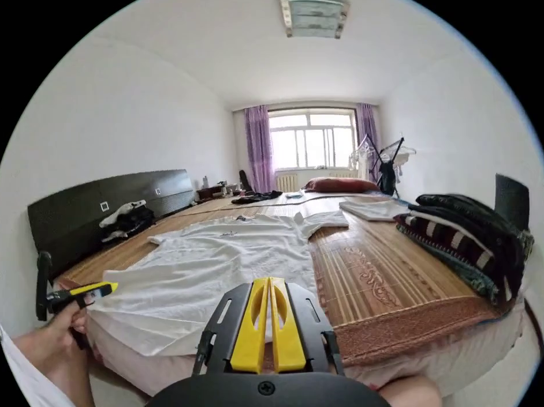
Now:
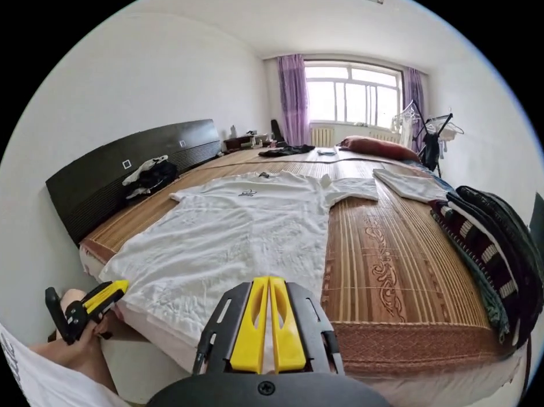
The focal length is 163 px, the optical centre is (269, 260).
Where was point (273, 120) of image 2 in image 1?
[241, 171]
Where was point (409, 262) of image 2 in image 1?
[389, 265]
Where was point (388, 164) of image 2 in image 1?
[351, 197]
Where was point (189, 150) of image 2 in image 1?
[164, 199]
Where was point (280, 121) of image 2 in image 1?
[248, 172]
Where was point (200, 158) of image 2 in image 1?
[175, 206]
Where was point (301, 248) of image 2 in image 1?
[291, 272]
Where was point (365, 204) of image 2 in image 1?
[338, 231]
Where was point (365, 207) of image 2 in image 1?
[339, 233]
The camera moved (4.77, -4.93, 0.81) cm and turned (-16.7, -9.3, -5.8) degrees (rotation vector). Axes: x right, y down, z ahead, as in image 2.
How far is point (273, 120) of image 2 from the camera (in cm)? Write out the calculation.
Same point in image 1: (241, 171)
Lens distortion: too large to triangulate
Estimated depth: about 366.7 cm
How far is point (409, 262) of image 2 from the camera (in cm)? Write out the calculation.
Same point in image 1: (389, 265)
Lens distortion: too large to triangulate
Estimated depth: about 26.9 cm
